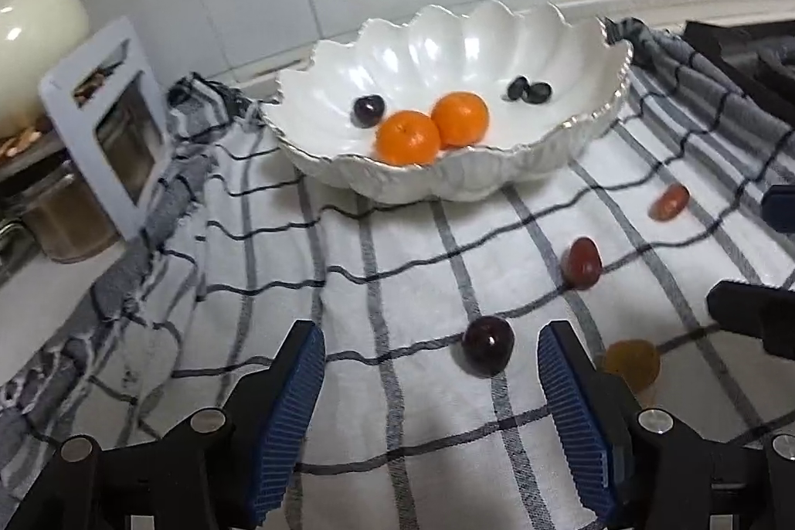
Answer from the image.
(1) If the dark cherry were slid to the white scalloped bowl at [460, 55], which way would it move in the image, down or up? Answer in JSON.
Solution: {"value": "up"}
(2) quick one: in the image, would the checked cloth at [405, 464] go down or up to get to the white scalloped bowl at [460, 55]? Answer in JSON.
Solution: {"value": "up"}
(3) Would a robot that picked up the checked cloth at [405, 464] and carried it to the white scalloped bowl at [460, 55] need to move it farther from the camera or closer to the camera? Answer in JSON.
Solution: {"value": "farther"}
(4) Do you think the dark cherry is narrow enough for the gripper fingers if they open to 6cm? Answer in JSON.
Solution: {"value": true}
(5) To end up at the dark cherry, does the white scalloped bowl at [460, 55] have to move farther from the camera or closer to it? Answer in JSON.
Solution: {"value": "closer"}
